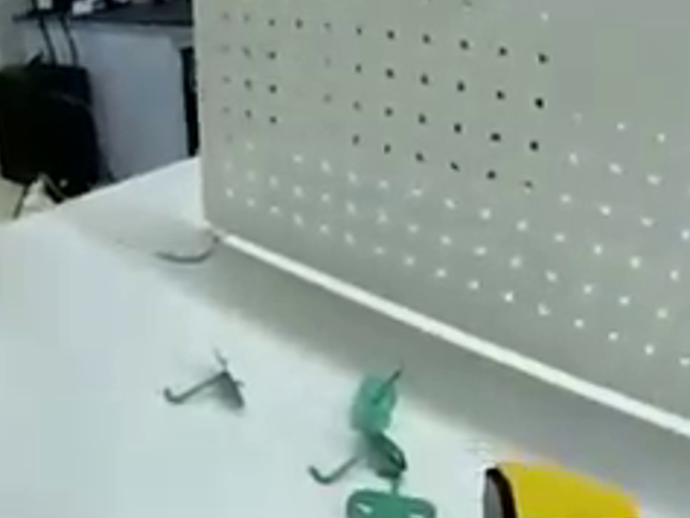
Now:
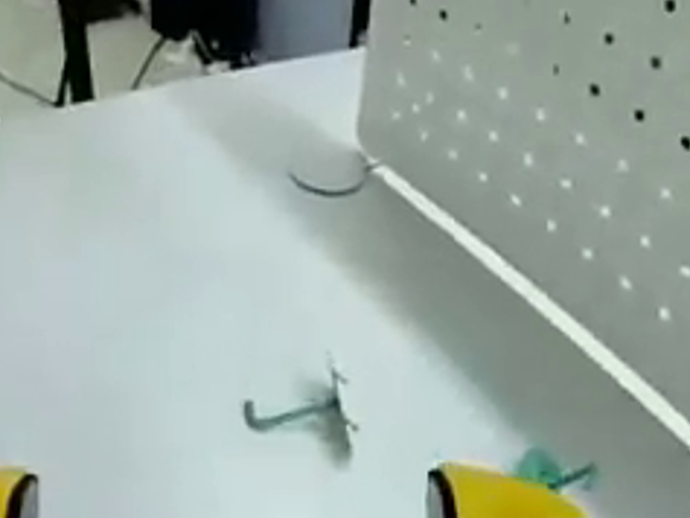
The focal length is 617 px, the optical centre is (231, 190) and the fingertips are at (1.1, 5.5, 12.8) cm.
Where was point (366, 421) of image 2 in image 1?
[256, 403]
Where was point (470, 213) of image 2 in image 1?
[307, 254]
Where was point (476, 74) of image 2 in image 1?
[291, 152]
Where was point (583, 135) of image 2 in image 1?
[392, 181]
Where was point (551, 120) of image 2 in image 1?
[364, 175]
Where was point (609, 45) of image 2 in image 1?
[406, 111]
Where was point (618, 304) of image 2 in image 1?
[459, 296]
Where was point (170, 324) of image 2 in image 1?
[97, 363]
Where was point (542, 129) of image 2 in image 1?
[358, 183]
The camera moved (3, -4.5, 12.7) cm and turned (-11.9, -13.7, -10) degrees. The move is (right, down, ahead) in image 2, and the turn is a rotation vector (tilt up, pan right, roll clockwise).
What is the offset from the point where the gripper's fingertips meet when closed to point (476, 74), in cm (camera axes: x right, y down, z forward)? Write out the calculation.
Same point in image 1: (291, 152)
Lens distortion: too large to triangulate
Depth ≈ 31.2 cm
Right of the camera ≈ 13.2 cm
Down from the camera ≈ -6.3 cm
From the fingertips = (right, down, depth) - fingertips = (13.2, -6.3, 31.2) - (1.1, 5.5, 12.8) = (12.1, -11.8, 18.4) cm
Between the fingers? no
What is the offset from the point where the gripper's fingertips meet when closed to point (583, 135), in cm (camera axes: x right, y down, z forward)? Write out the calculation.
Same point in image 1: (392, 181)
Lens distortion: too large to triangulate
Depth ≈ 25.7 cm
Right of the camera ≈ 16.6 cm
Down from the camera ≈ -2.6 cm
From the fingertips = (right, down, depth) - fingertips = (16.6, -2.6, 25.7) - (1.1, 5.5, 12.8) = (15.5, -8.1, 12.9) cm
Between the fingers? no
